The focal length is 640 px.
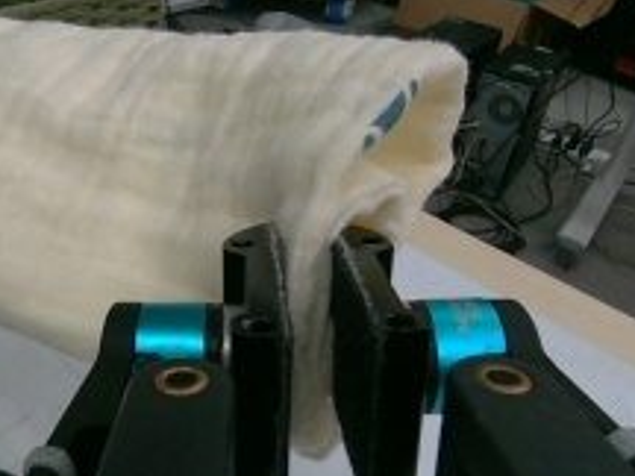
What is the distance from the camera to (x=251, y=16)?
9.212ft

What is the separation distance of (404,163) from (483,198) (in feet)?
5.660

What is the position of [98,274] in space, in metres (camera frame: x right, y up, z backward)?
(-0.043, -0.007, -0.120)

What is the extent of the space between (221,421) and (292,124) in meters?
0.065

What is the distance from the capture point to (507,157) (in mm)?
1722

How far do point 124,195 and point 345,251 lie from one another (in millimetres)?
50

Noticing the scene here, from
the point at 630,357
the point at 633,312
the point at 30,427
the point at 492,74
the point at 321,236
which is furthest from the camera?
the point at 492,74

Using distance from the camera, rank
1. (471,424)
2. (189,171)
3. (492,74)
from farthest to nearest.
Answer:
(492,74)
(189,171)
(471,424)

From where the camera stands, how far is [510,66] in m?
1.703

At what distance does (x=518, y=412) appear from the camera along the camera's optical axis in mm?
64

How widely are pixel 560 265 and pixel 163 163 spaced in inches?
63.16

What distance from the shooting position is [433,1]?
254.6cm

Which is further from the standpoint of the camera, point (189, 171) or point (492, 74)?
point (492, 74)

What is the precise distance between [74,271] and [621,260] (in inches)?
68.11

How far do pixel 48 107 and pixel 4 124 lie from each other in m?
0.011

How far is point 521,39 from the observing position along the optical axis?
243.9cm

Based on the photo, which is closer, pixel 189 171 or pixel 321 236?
pixel 321 236

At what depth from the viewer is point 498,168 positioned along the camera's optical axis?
5.719 feet

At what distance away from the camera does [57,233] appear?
0.122 metres

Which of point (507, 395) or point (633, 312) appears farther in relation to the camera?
point (633, 312)

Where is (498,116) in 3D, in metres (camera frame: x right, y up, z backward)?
(0.447, 0.307, -1.691)

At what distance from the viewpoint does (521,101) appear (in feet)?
5.425

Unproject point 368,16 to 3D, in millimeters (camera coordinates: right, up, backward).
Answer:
(224, 1017, -3007)
